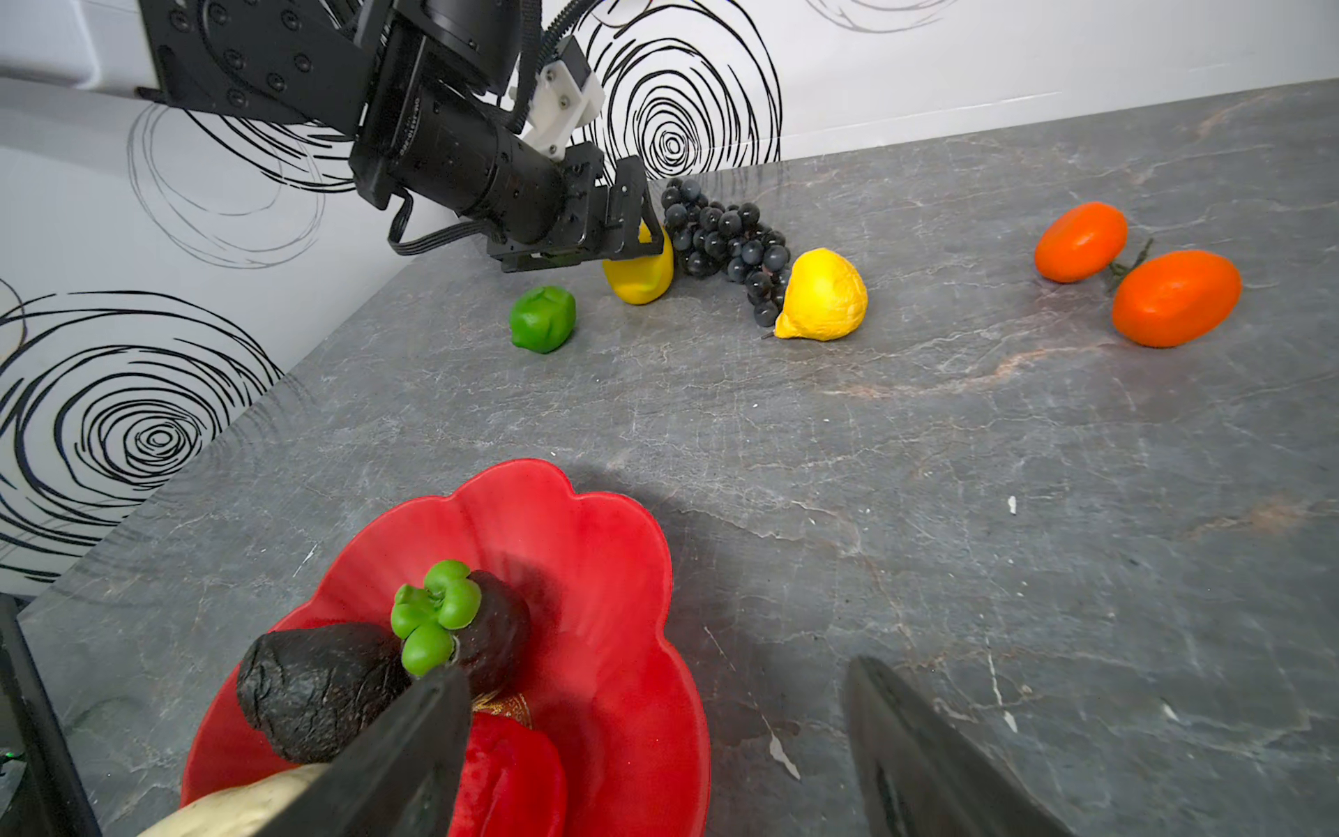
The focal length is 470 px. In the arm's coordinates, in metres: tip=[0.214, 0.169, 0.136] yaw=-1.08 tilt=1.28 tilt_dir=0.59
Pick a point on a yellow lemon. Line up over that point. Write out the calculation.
Yellow lemon: at (825, 291)
Spot straight below the gripper: (761, 797)
Error right in the picture ≈ 0.089 m
Error up in the picture ≈ 0.227 m
Picture right, in the arm's axes = (cos(yaw), sin(yaw)) = (cos(-1.08), sin(-1.08)) = (0.471, -0.882)
Picture up, in the arm's axes = (-sin(yaw), cos(yaw)) = (0.882, 0.471)
Move = error right * picture right + error up * picture up = 0.089 * (0.471, -0.882) + 0.227 * (0.882, 0.471) = (0.242, 0.028) m
Goal = tip + move = (0.214, 0.169) + (0.242, 0.028) = (0.456, 0.197) m
Length of the move = sqrt(0.242^2 + 0.028^2) = 0.244 m
Already lined up (within 0.02 m)? 0.244 >= 0.02, so no
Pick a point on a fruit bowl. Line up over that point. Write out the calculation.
Fruit bowl: at (579, 550)
Spot straight below the gripper: (761, 797)
Error right in the picture ≈ -0.076 m
Error up in the picture ≈ 0.100 m
Picture right, in the arm's axes = (cos(yaw), sin(yaw)) = (cos(-1.08), sin(-1.08)) = (0.471, -0.882)
Picture up, in the arm's axes = (-sin(yaw), cos(yaw)) = (0.882, 0.471)
Move = error right * picture right + error up * picture up = -0.076 * (0.471, -0.882) + 0.100 * (0.882, 0.471) = (0.052, 0.114) m
Goal = tip + move = (0.214, 0.169) + (0.052, 0.114) = (0.266, 0.283) m
Length of the move = sqrt(0.052^2 + 0.114^2) = 0.125 m
Already lined up (within 0.02 m)? 0.125 >= 0.02, so no
